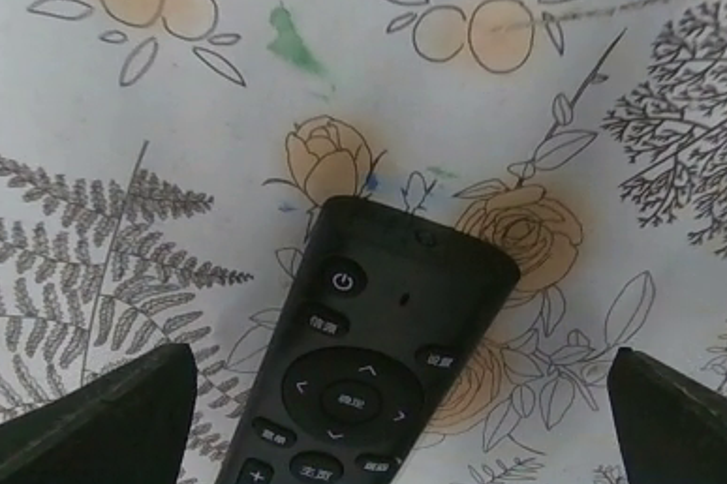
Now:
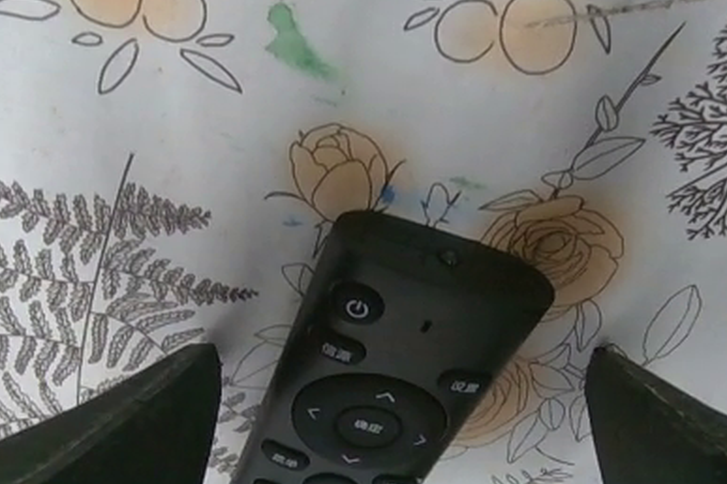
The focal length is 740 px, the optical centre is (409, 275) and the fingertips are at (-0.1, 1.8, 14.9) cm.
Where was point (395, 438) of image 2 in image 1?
[376, 413]
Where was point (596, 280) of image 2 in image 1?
[559, 266]
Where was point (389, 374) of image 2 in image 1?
[371, 347]
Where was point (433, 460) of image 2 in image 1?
[411, 440]
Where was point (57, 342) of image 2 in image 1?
[67, 324]
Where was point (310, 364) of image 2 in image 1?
[299, 338]
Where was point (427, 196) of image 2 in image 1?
[406, 184]
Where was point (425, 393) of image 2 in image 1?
[403, 366]
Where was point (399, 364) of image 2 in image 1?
[380, 338]
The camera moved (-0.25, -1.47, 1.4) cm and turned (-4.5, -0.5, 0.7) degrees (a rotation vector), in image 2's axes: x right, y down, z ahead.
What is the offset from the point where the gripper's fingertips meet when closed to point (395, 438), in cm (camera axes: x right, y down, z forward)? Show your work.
Same point in image 1: (376, 413)
Lens distortion: small
With the camera's turn undone = (376, 413) rotated by (4.5, 0.5, -0.7) degrees = (384, 354)
Disparity in y = 354 - 438 = -84 px
Pixels from centre = 354 - 275 = 79 px
Depth = (focal length · move down - pixels from centre · move ahead) / disparity = (740 · (-1.47) - 79 · 1.4) / (-84) = (-1087.8 - 110.6) / (-84) = -1198.4 / (-84) = 14.3 cm
Right of the camera = (x - centre x) · depth / focal length = (395 - 409) · 14.3 / 740 = -0.3 cm
Down from the camera = (y - centre y) · depth / focal length = (438 - 275) · 14.3 / 740 = 3.1 cm
From the fingertips = (right, down, depth) - fingertips = (-0.3, 3.1, 14.3) - (-0.1, 1.8, 14.9) = (-0.2, 1.3, -0.6) cm
Between the fingers? yes
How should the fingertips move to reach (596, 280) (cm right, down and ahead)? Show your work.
Same point in image 1: (559, 266)
Lens distortion: small
With the camera's turn undone = (559, 266) rotated by (4.5, 0.5, -0.7) degrees = (566, 206)
Disparity in y = 206 - 280 = -74 px
Pixels from centre = 206 - 275 = -69 px
Depth = (focal length · move down - pixels from centre · move ahead) / disparity = (740 · (-1.47) - (-69) · 1.4) / (-74) = (-1087.8 - (-96.6)) / (-74) = -991.2 / (-74) = 13.4 cm
Right of the camera = (x - centre x) · depth / focal length = (596 - 409) · 13.4 / 740 = 3.4 cm
Down from the camera = (y - centre y) · depth / focal length = (280 - 275) · 13.4 / 740 = 0.1 cm
From the fingertips = (right, down, depth) - fingertips = (3.4, 0.1, 13.4) - (-0.1, 1.8, 14.9) = (3.5, -1.7, -1.5) cm
Between the fingers? no
